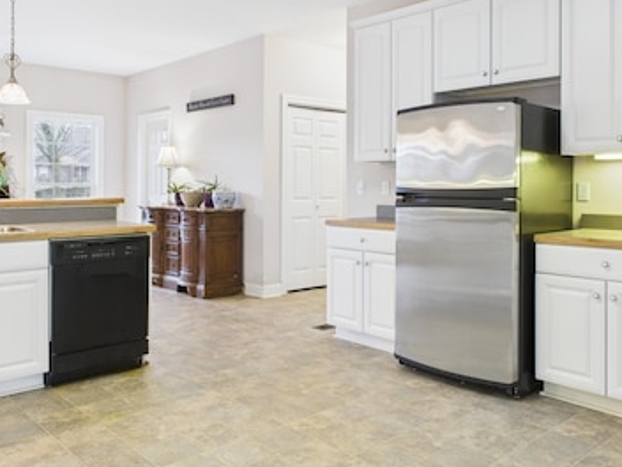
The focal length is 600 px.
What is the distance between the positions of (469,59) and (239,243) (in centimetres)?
328

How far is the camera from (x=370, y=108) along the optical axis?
4356 mm

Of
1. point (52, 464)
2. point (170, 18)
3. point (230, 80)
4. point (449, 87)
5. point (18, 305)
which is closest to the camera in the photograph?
point (52, 464)

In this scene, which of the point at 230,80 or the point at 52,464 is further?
the point at 230,80

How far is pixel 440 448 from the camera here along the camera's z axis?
8.86 feet

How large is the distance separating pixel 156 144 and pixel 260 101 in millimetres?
2483

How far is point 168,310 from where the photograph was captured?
214 inches

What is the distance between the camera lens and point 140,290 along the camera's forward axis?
3707 mm

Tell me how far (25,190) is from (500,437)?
21.3 feet

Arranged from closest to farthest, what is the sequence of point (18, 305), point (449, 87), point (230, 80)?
point (18, 305) → point (449, 87) → point (230, 80)

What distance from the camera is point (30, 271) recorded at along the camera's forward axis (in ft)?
10.7

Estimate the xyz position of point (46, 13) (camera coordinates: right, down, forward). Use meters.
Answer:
(-2.37, -1.98, 5.17)

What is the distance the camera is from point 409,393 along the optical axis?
3.39 meters

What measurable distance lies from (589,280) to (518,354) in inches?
21.2

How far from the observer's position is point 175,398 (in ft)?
10.7

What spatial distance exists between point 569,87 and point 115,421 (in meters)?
2.95

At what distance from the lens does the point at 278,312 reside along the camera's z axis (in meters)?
5.39

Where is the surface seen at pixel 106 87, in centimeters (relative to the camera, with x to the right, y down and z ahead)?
(-281, -202, 803)

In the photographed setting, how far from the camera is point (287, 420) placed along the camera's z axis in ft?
9.83

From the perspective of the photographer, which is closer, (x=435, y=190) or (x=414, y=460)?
(x=414, y=460)

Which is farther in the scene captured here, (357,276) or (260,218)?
(260,218)

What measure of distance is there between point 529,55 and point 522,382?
6.03 ft

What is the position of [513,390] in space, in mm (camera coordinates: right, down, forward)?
(1078, 824, 3279)
